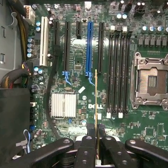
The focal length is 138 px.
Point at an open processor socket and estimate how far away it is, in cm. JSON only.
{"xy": [152, 82], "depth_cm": 24.8}
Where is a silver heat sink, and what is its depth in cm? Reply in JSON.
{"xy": [64, 104], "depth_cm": 24.9}
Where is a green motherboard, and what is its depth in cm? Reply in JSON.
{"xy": [79, 63], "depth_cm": 25.4}
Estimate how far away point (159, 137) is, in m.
0.252
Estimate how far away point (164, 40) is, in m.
0.241
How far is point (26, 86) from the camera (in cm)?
23.5
